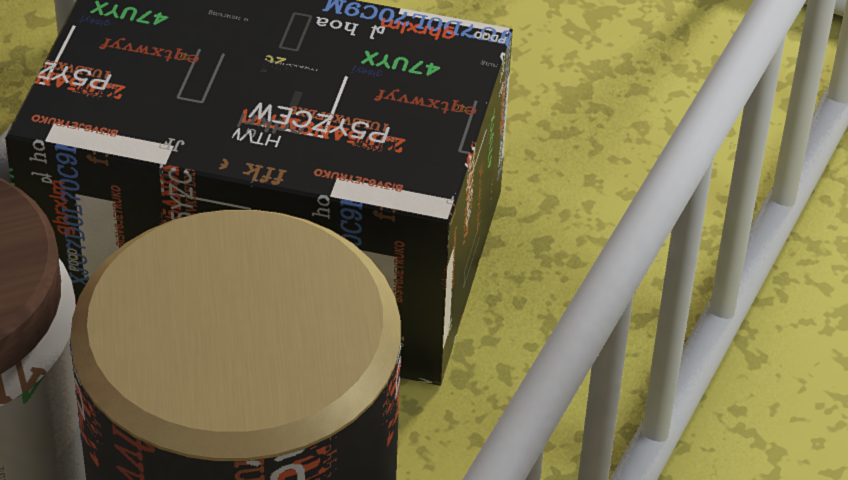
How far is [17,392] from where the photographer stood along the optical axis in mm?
558

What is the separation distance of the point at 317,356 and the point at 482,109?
0.455ft

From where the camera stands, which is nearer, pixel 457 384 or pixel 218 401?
pixel 218 401

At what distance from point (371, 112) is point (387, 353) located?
0.127 metres

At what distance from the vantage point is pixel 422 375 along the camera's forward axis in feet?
2.214

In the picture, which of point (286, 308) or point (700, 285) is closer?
point (286, 308)

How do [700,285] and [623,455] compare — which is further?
[700,285]

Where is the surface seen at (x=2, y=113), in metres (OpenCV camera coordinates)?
(-0.128, -0.039, 0.746)

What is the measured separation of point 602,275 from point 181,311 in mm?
95

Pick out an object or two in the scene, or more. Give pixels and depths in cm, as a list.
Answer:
- box [277,136]: 64.8 cm

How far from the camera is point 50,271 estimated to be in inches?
22.03

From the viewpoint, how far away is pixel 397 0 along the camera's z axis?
78.7 cm

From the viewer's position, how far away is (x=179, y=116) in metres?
0.652

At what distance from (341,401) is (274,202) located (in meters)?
0.118

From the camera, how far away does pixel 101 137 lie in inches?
25.43

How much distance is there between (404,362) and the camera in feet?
2.207

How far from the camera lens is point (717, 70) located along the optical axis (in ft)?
1.899

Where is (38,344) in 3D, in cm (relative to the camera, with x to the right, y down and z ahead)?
(-8.9, 2.4, 56.4)
